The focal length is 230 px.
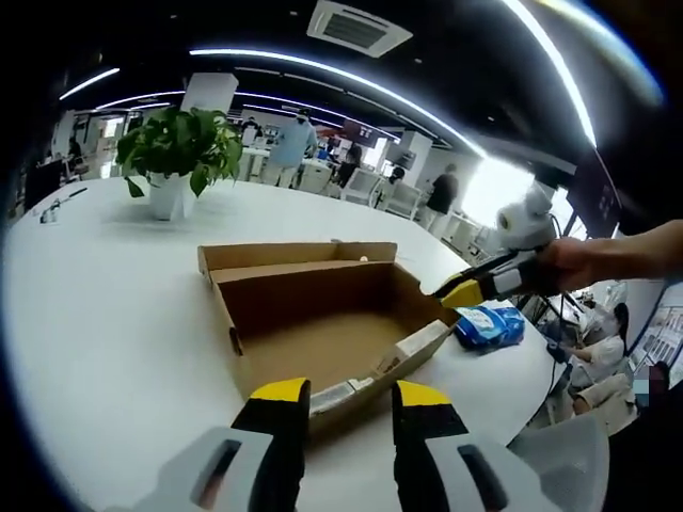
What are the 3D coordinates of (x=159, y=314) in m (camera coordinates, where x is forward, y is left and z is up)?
(0.219, 0.260, -0.049)

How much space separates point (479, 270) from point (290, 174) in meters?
2.696

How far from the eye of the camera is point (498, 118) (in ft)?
7.802

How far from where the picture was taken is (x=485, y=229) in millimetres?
3464

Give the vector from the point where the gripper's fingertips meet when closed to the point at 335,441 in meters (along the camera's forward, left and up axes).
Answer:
(0.060, 0.013, -0.115)

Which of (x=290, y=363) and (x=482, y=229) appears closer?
(x=290, y=363)

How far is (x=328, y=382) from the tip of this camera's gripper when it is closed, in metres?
0.141

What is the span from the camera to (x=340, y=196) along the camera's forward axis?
8.465ft

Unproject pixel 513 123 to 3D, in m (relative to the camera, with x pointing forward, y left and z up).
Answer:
(2.199, -2.566, 2.440)

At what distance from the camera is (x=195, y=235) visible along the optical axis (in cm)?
40.5

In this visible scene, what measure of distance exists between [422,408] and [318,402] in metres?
0.143

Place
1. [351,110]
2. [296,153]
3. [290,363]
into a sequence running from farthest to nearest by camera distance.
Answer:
[351,110]
[296,153]
[290,363]

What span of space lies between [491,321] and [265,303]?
0.460 meters

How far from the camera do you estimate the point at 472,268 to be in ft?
0.889

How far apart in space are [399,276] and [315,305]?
150 mm

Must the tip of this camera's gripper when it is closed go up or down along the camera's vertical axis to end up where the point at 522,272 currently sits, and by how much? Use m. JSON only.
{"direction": "up", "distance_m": 0.056}

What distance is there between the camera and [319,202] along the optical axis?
942 mm

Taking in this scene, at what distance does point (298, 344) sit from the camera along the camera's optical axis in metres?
0.278

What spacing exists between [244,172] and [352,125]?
159.9 centimetres

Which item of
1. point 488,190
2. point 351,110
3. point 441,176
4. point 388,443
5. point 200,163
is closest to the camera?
point 388,443

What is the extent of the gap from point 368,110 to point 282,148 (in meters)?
3.582

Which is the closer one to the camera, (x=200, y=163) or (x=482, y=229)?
(x=200, y=163)

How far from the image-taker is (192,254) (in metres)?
0.349

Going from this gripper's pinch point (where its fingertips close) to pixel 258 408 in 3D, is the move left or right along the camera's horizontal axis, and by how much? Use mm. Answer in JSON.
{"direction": "left", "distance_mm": 32}

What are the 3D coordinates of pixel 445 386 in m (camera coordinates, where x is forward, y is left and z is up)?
(0.291, -0.142, -0.165)

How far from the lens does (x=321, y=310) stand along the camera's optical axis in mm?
330

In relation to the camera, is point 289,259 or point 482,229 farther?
point 482,229
